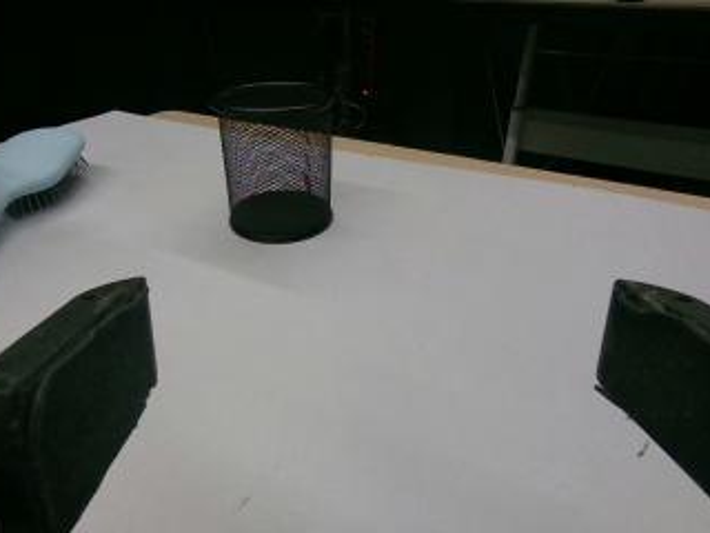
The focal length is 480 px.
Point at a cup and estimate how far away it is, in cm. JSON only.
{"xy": [276, 116], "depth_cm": 30.6}
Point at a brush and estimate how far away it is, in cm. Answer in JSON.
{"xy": [27, 174], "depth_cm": 39.0}
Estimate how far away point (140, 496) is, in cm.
18.9
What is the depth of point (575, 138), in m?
1.55
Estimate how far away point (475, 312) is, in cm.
28.6
